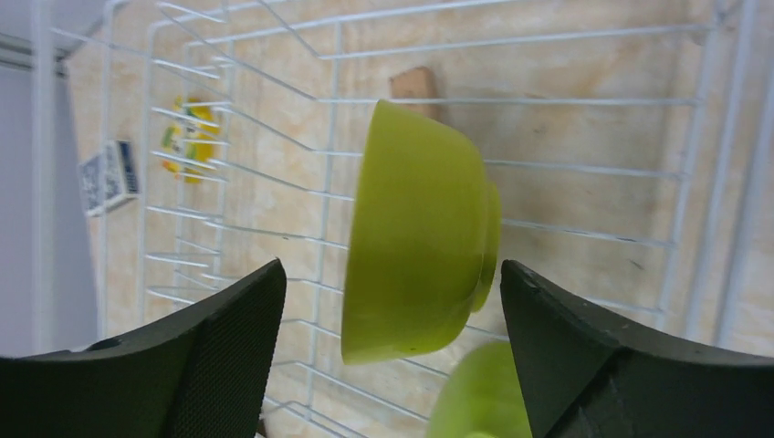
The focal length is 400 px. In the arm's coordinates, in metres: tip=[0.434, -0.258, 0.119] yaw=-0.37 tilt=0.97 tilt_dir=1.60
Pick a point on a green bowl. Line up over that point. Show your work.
Green bowl: pixel (414, 229)
Where the gripper would land: (393, 270)
Error right in the picture ≈ 0.019 m
Error up in the picture ≈ 0.016 m
Picture right, in the arm's axes = (cos(yaw), sin(yaw)) = (cos(-0.37), sin(-0.37)) = (0.932, -0.362)
Picture up, in the arm's axes = (-sin(yaw), cos(yaw)) = (0.362, 0.932)
Move = error right × picture right + error up × picture up = 0.019 × (0.932, -0.362) + 0.016 × (0.362, 0.932) = (0.024, 0.008) m
Target = tip + move = (0.434, -0.258) + (0.024, 0.008) = (0.458, -0.250) m
Distance to move = √(0.024² + 0.008²) = 0.025 m
Lined up already (within 0.02 m)? 0.025 ≥ 0.02, so no
